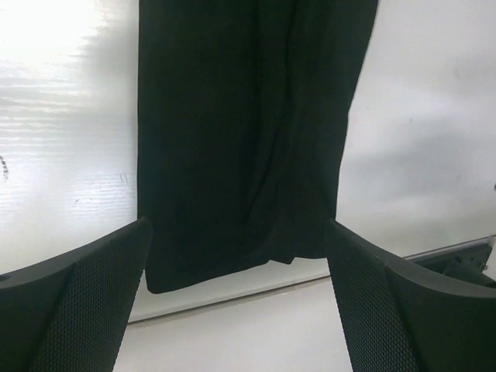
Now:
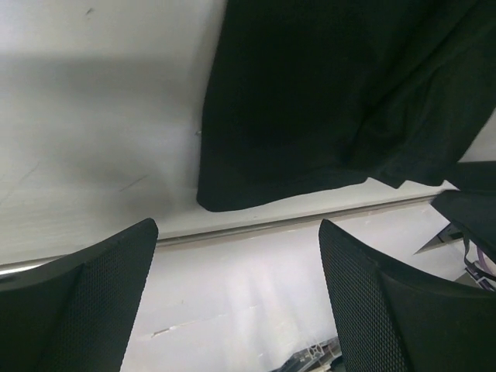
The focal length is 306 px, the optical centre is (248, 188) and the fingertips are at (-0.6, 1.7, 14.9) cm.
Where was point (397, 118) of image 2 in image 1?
[261, 220]
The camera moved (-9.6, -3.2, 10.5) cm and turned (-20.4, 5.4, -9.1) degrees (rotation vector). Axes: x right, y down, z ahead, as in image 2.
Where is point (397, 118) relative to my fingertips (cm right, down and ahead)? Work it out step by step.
Same point in image 1: (261, 220)
Lens distortion: small
Corrected for the turn = (261, 220) rotated by (20.4, -5.4, 9.1) degrees = (235, 109)
Shift in x = 235 - 397 = -162 px
Pixels from centre = 235 - 248 = -13 px
Depth = (focal length * move right - pixels from centre * move ahead) / shift = (306 * (-9.6) - (-13) * 10.5) / (-162) = (-2937.6 - (-136.5)) / (-162) = -2801.1 / (-162) = 17.3 cm
Right of the camera ~ 8.6 cm
Down from the camera ~ -4.0 cm
From the fingertips = (right, down, depth) - fingertips = (8.6, -4.0, 17.3) - (-0.6, 1.7, 14.9) = (9.2, -5.7, 2.4) cm
Is that point where the fingertips would close? no
